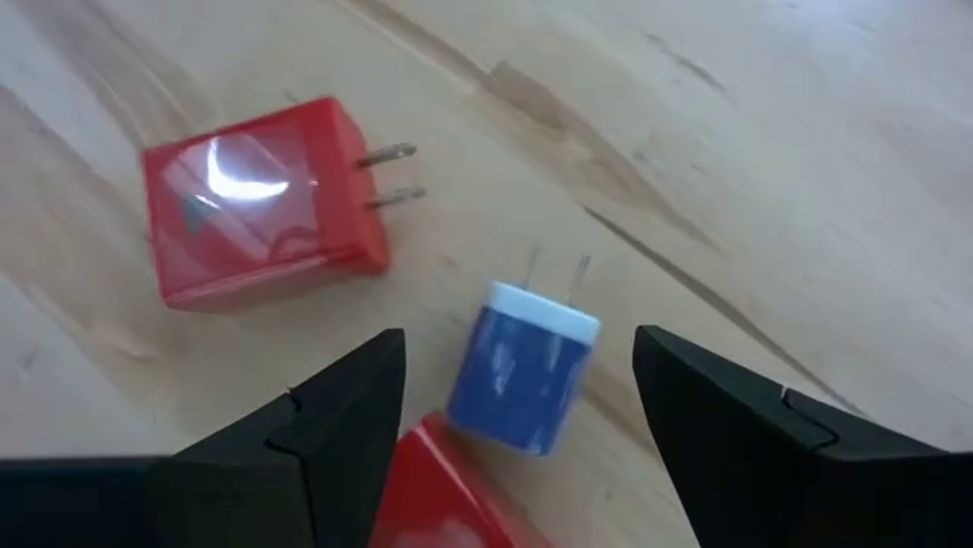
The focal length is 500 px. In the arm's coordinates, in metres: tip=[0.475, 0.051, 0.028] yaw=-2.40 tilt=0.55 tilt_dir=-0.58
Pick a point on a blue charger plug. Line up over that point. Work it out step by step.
Blue charger plug: pixel (532, 340)
Spot straight below the gripper: (537, 358)
Gap right in the image ≈ -0.001 m
Gap up in the image ≈ 0.005 m
Image right, in the arm's axes = (cos(yaw), sin(yaw)) = (cos(-2.40), sin(-2.40)) = (-0.737, -0.675)
Image up, in the arm's axes = (-sin(yaw), cos(yaw)) = (0.675, -0.737)
Move = gap right · image right + gap up · image up = -0.001 · (-0.737, -0.675) + 0.005 · (0.675, -0.737) = (0.004, -0.003) m
Target = tip + move = (0.475, 0.051) + (0.004, -0.003) = (0.479, 0.048) m
Length of the move = √(0.004² + (-0.003)²) = 0.005 m
Lined up before moving (within 0.02 m)? 0.005 < 0.02, so yes
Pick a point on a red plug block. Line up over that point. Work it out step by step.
Red plug block: pixel (265, 223)
Spot straight below the gripper: (537, 358)
Gap right in the image ≈ -0.069 m
Gap up in the image ≈ 0.035 m
Image right, in the arm's axes = (cos(yaw), sin(yaw)) = (cos(-2.40), sin(-2.40)) = (-0.737, -0.675)
Image up, in the arm's axes = (-sin(yaw), cos(yaw)) = (0.675, -0.737)
Move = gap right · image right + gap up · image up = -0.069 · (-0.737, -0.675) + 0.035 · (0.675, -0.737) = (0.074, 0.021) m
Target = tip + move = (0.475, 0.051) + (0.074, 0.021) = (0.549, 0.072) m
Length of the move = √(0.074² + 0.021²) = 0.077 m
Lined up before moving (within 0.02 m)? 0.077 ≥ 0.02, so no
